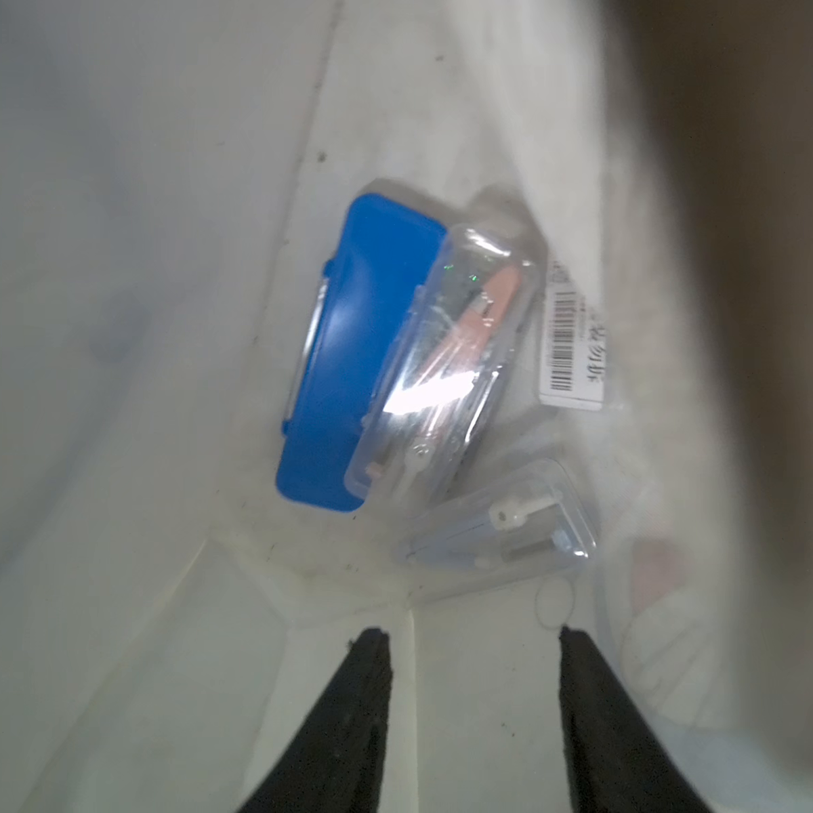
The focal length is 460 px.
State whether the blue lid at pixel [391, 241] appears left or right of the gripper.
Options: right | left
left
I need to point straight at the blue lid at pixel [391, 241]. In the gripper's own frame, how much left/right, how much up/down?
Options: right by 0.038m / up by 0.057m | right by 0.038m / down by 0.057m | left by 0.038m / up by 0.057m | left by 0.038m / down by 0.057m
left by 0.038m / up by 0.057m
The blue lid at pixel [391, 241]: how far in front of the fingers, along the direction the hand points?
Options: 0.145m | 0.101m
0.145m
